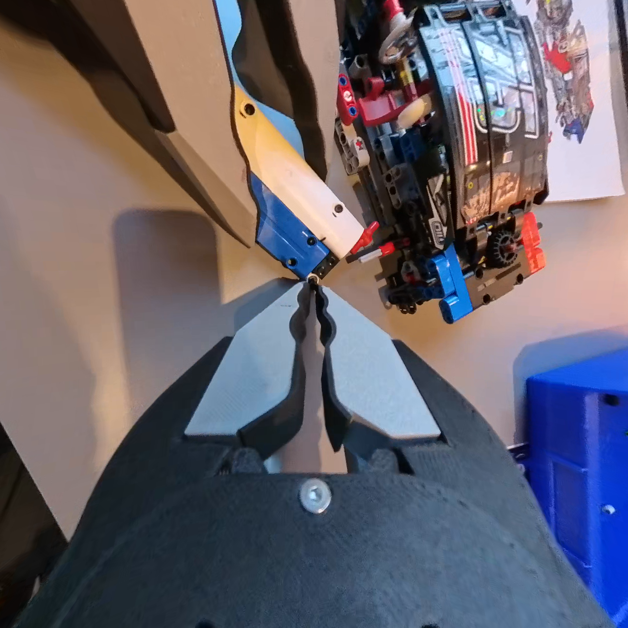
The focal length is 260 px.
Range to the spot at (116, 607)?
38 mm or so.
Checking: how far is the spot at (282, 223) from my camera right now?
143 mm.
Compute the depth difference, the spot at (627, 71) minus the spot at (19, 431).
171 mm behind.
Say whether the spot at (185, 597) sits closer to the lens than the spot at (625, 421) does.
Yes.
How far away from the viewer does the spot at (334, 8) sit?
Maybe 103 mm.
